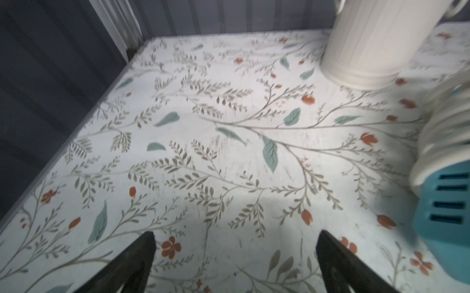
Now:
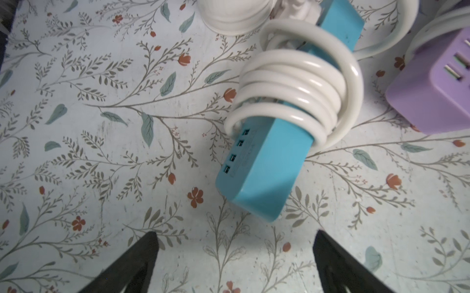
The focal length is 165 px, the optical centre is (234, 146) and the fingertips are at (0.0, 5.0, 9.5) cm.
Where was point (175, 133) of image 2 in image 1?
[306, 164]
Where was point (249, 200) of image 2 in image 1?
out of view
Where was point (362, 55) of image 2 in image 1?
out of view
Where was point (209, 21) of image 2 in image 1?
[337, 74]
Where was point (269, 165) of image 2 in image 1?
out of view
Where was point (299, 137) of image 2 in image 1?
out of view
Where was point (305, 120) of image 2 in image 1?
out of view
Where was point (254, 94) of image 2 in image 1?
out of view
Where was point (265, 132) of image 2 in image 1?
out of view
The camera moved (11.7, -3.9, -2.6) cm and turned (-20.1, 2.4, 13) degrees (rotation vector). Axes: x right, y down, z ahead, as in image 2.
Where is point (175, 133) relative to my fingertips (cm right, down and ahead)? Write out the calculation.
Match in image 1: (306, 164)
Lens distortion: small
Without the rotation = (306, 164) rotated by (20.1, -2.4, -13) degrees = (296, 89)
Disparity in x = 296 - 175 = 121 px
Pixels from centre = 296 - 234 = 62 px
Depth = (focal length * move right - pixels from centre * move ahead) / disparity = (165 * 11.7 - 62 * (-2.6)) / 121 = (1930.5 - (-161.2)) / 121 = 2091.7 / 121 = 17.3 cm
Right of the camera = (x - centre x) * depth / focal length = (175 - 234) * 17.3 / 165 = -6.2 cm
Down from the camera = (y - centre y) * depth / focal length = (133 - 146) * 17.3 / 165 = -1.4 cm
From the fingertips = (right, down, depth) - fingertips = (-6.2, -1.4, 17.3) - (0.0, 5.0, 9.5) = (-6.2, -6.4, 7.8) cm
Would the fingertips close on that exact spot? no
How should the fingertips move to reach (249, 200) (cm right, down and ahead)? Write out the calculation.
Match in image 1: out of view, so can't triangulate
Depth ~ 9.0 cm
Right of the camera ~ 0.8 cm
Down from the camera ~ 2.8 cm
From the fingertips = (right, down, depth) - fingertips = (0.8, 2.8, 9.0) - (0.0, 5.0, 9.5) = (0.8, -2.2, -0.5) cm
Would the fingertips close on that exact spot? no
